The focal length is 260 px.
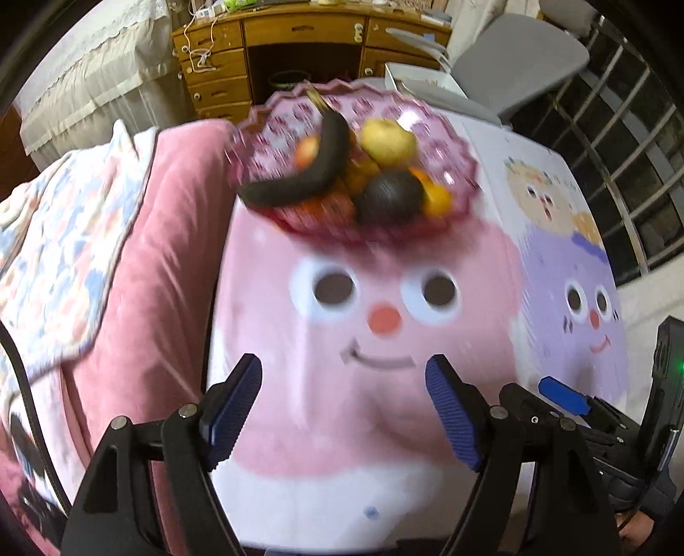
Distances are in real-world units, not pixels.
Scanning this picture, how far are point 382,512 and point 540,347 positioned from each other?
266 mm

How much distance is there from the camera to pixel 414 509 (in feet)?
0.633

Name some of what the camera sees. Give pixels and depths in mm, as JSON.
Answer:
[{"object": "cartoon tablecloth", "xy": [385, 411], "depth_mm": 228}, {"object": "blackened banana", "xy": [307, 175], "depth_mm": 210}, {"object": "pink fruit bowl", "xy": [256, 141], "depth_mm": 261}]

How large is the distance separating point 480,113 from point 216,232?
647mm

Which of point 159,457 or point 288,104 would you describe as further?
point 288,104

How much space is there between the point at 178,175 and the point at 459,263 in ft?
1.876

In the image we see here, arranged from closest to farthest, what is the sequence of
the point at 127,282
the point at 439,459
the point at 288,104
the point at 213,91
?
1. the point at 439,459
2. the point at 288,104
3. the point at 127,282
4. the point at 213,91

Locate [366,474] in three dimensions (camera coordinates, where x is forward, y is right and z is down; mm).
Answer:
(206, 24, 175)

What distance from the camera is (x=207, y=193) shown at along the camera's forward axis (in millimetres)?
500

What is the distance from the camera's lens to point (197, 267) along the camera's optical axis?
50.2 centimetres

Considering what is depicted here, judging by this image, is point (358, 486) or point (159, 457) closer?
point (159, 457)

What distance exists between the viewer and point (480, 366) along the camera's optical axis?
0.808 feet

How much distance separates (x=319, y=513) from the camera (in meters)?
0.189

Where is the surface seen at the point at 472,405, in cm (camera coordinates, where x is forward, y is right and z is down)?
(7.6, 4.5, 3.9)

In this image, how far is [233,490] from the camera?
19.0 centimetres

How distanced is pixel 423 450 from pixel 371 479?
5.9cm

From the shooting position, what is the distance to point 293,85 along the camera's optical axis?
1.055 metres

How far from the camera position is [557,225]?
1.072 feet
